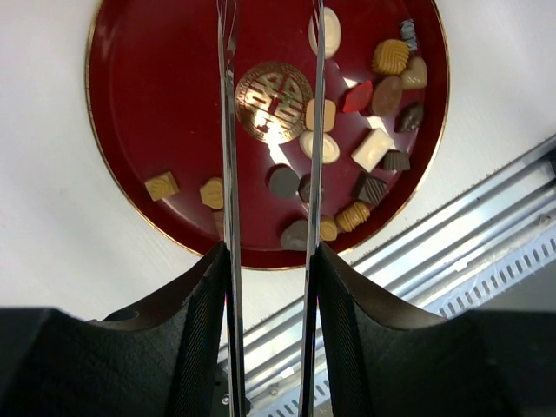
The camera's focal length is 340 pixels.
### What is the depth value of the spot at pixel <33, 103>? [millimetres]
284

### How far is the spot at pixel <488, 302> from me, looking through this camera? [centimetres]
38.7

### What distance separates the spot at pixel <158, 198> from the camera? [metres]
0.300

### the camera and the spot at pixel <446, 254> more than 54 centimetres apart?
No

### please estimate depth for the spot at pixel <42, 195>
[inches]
12.0

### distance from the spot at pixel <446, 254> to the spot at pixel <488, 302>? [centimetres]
8.6

